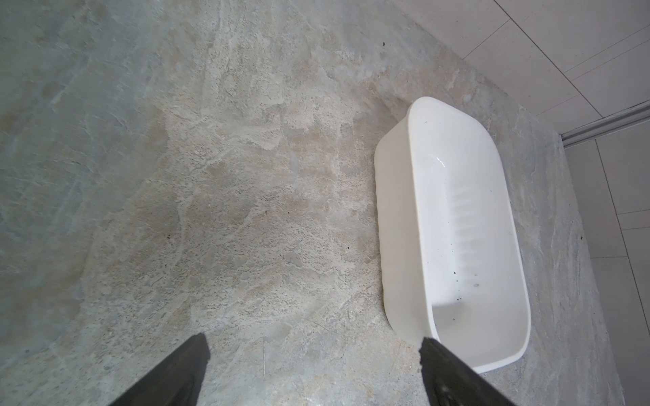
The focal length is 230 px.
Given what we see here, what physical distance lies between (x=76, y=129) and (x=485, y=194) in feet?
1.366

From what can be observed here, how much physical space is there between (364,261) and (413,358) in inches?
4.52

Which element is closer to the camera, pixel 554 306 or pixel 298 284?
pixel 298 284

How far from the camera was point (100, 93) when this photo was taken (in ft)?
0.549

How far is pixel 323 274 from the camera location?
22.0 cm

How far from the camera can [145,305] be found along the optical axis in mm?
156

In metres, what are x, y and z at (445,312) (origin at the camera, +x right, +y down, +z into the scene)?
(0.158, 0.128, 0.289)

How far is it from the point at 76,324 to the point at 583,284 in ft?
2.752

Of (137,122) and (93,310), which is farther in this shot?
(137,122)

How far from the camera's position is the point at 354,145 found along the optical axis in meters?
0.270

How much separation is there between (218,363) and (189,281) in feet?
0.199

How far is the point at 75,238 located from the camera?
0.147m

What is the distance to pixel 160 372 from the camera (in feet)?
0.219

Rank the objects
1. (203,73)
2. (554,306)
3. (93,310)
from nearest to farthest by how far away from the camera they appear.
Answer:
(93,310) → (203,73) → (554,306)

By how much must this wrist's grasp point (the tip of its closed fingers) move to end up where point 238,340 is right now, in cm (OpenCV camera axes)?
(-6.4, 4.8, 8.1)

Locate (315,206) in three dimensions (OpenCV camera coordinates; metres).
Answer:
(-0.005, 0.002, 0.231)

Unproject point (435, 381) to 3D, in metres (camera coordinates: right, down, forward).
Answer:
(0.042, 0.061, 0.084)

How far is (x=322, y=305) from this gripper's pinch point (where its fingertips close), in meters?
0.124

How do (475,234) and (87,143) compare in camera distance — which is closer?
(87,143)

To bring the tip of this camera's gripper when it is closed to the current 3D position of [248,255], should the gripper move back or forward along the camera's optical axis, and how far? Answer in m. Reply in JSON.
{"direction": "forward", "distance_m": 0.097}

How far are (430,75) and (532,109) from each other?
39.7cm

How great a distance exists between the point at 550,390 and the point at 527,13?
0.589 meters

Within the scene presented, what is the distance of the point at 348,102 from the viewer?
0.280 m

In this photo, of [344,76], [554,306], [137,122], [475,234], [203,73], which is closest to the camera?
[137,122]

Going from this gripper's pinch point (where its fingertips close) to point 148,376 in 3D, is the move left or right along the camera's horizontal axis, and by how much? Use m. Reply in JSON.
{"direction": "left", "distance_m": 0.050}

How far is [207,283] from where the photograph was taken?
0.575 feet

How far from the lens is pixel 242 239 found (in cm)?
19.3
